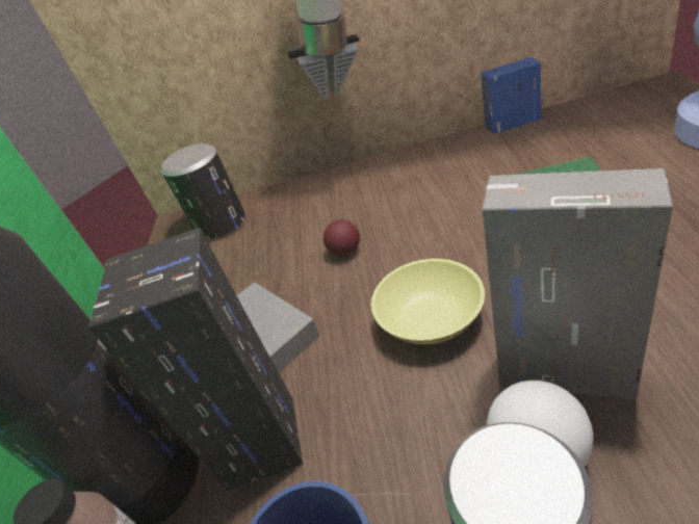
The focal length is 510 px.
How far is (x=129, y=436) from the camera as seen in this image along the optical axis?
35.0 cm

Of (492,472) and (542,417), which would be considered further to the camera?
(542,417)

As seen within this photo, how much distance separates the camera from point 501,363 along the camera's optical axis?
15.43 inches

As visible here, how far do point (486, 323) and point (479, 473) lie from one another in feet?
0.78

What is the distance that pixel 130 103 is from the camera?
0.70 m

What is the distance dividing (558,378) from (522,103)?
444 millimetres

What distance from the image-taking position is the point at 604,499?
0.33 meters

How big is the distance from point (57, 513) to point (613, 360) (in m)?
0.37

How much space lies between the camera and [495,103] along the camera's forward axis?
27.10 inches

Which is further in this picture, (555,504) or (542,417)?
(542,417)

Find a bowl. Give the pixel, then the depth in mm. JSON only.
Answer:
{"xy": [428, 300], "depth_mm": 497}

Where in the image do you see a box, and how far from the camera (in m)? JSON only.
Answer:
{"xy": [512, 95], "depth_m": 0.685}

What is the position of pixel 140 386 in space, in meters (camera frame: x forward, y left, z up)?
(0.314, 0.129, -0.077)

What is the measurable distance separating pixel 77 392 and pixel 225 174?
398 mm

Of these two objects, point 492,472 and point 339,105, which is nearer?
point 492,472

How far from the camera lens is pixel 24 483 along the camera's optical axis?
0.56 metres

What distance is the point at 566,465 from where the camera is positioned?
0.763 feet

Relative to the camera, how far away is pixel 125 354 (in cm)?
29.6

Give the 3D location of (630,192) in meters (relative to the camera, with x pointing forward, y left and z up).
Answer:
(0.279, -0.155, 0.038)
